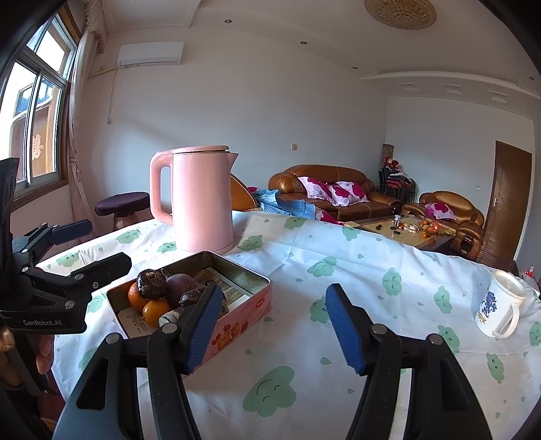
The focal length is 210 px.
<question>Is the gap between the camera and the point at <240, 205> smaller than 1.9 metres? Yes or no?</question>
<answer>Yes</answer>
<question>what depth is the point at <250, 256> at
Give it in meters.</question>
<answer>0.43 metres, roughly.</answer>
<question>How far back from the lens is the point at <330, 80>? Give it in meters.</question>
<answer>Depth: 2.76 metres.</answer>
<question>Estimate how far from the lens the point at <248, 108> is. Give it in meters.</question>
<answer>Its depth is about 2.37 metres.</answer>
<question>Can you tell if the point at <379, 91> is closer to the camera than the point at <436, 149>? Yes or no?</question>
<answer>No</answer>
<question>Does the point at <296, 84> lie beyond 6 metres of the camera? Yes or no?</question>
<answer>No</answer>
